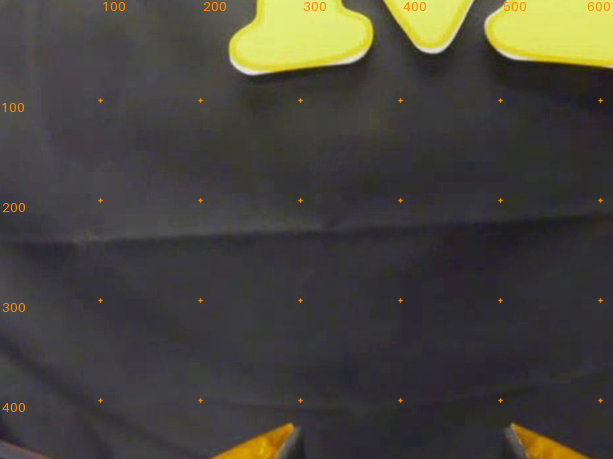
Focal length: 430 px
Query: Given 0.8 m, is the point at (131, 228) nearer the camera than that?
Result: yes
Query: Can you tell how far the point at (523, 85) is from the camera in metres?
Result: 0.319 m
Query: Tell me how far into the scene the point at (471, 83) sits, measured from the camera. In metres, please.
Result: 0.326 m
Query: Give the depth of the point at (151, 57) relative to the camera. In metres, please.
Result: 0.348 m
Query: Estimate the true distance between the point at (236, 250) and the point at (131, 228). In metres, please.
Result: 0.122 m
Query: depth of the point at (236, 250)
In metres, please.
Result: 0.430 m
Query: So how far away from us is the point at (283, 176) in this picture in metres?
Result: 0.389 m
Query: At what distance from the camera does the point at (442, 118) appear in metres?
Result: 0.345 m
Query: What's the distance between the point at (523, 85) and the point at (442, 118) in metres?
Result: 0.082 m
